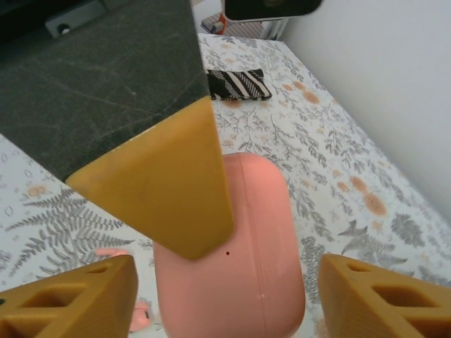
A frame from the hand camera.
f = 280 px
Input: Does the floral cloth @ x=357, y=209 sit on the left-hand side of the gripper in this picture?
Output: No.
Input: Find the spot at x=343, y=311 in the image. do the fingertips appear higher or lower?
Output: Higher.
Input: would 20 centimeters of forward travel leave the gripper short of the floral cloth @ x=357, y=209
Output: Yes.
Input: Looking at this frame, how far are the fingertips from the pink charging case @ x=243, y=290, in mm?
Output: roughly 16 millimeters
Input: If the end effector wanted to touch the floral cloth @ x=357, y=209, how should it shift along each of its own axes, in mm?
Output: Right by 199 millimeters, down by 169 millimeters, forward by 280 millimeters.
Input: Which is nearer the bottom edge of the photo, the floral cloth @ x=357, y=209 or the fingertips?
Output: The fingertips.
